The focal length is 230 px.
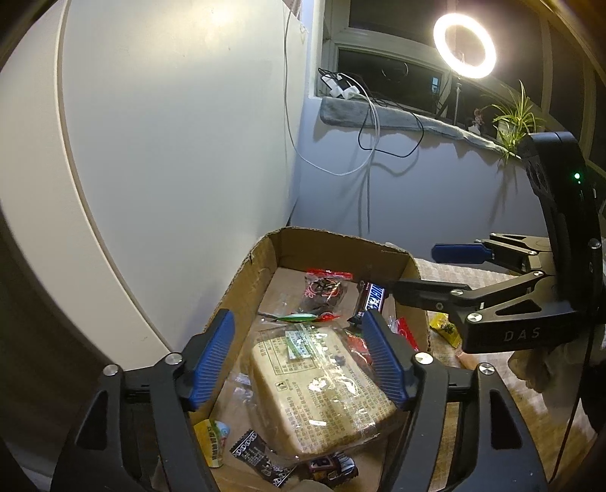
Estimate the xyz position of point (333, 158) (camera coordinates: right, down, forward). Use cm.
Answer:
(10.2, -27.4, 64.6)

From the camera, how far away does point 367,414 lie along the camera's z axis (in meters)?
0.121

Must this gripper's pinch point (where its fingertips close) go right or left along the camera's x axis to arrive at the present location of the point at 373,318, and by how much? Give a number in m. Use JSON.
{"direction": "right", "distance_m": 0.035}

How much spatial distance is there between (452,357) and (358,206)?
1.917 feet

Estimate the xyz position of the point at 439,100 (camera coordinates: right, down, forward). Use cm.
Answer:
(85.6, -91.3, 100.1)

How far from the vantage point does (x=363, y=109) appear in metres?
0.535

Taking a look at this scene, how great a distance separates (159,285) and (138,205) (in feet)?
0.198

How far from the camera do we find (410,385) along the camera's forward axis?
61 mm

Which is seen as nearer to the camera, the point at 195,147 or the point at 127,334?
the point at 127,334

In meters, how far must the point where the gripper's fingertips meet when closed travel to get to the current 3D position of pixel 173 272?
0.102

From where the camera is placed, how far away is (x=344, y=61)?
3.312 feet

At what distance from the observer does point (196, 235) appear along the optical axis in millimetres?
190

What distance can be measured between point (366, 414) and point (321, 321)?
0.327 ft

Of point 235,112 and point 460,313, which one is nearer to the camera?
point 460,313

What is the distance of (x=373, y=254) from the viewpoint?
0.260 meters

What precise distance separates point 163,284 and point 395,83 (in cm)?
151.6

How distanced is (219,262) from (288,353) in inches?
5.16

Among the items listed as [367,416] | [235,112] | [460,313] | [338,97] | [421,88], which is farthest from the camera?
[421,88]

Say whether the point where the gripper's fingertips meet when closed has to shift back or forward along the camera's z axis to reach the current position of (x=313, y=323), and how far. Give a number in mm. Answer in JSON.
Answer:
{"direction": "forward", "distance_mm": 70}

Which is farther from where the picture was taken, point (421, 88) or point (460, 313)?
point (421, 88)

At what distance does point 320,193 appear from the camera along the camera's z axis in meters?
0.727

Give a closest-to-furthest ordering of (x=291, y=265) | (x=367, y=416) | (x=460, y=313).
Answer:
1. (x=460, y=313)
2. (x=367, y=416)
3. (x=291, y=265)

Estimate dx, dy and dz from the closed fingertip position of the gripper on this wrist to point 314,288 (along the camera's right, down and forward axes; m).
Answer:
(0.017, 0.004, 0.104)

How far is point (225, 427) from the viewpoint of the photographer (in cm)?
13.7

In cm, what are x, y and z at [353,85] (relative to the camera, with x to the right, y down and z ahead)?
(17.1, -51.0, 57.4)

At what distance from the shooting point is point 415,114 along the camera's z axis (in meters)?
0.513

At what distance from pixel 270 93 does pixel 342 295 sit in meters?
0.305
